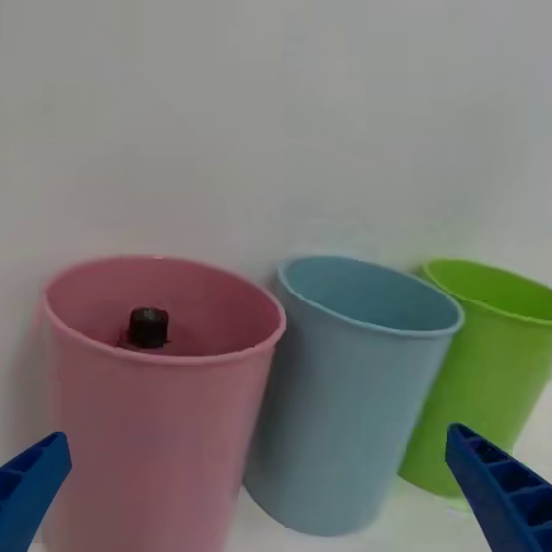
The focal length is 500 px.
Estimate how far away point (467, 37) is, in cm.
46.4
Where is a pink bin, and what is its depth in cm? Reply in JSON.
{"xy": [152, 451], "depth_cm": 30.5}
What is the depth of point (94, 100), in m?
0.357
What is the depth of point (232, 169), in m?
0.421
